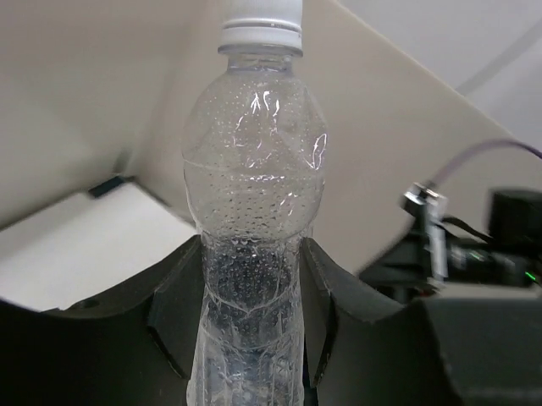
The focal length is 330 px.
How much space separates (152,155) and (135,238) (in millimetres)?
232

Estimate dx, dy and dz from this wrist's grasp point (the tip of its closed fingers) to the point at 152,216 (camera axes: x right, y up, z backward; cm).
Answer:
(-25.4, -0.6, -61.4)

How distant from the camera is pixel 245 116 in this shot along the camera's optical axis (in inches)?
5.32

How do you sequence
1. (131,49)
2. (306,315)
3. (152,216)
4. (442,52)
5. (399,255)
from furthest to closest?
1. (152,216)
2. (442,52)
3. (131,49)
4. (399,255)
5. (306,315)

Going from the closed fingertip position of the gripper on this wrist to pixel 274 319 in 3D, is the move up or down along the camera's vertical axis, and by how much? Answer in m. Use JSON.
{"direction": "down", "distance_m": 0.032}

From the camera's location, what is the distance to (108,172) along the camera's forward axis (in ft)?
2.586

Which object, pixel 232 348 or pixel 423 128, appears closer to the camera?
pixel 232 348

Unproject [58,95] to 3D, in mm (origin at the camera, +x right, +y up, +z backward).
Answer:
(-304, 164, -484)

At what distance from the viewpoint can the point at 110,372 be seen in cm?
6.1

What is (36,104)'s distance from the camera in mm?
461

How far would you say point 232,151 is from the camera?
0.135 metres

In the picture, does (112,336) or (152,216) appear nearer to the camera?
(112,336)

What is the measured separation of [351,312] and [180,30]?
0.711 metres

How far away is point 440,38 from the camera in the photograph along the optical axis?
0.635 m

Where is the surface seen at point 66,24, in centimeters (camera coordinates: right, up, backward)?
(-25.1, 23.1, -41.6)

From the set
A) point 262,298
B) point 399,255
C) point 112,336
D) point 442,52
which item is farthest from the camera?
point 442,52

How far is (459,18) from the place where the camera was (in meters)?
0.613

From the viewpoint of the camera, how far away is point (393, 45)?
1.809ft

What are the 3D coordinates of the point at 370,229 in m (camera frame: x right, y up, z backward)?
(0.230, -0.051, -0.720)

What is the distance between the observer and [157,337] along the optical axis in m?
0.082

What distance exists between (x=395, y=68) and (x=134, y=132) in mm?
565

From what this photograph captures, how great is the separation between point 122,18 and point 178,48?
0.615ft

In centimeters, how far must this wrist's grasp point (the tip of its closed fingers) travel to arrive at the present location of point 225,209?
2.2

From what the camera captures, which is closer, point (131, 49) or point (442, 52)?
point (131, 49)

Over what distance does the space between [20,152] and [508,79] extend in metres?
0.856

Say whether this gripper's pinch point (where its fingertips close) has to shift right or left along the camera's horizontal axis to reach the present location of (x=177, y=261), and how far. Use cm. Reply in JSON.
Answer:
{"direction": "left", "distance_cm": 2.3}

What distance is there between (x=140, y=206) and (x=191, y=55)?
35.0cm
